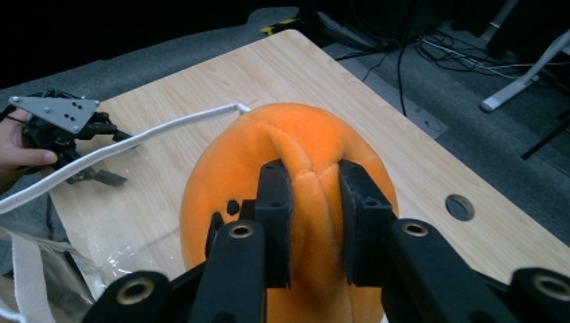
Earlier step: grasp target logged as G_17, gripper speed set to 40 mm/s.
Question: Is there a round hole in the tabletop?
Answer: Yes, there is a round hole on the right side of the tabletop.

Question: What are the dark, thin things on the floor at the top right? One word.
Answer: Cables

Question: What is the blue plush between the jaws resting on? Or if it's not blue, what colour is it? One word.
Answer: Orange

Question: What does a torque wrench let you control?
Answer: How tightly a fastener is turned

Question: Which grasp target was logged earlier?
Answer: G_17

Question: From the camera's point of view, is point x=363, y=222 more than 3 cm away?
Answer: Yes

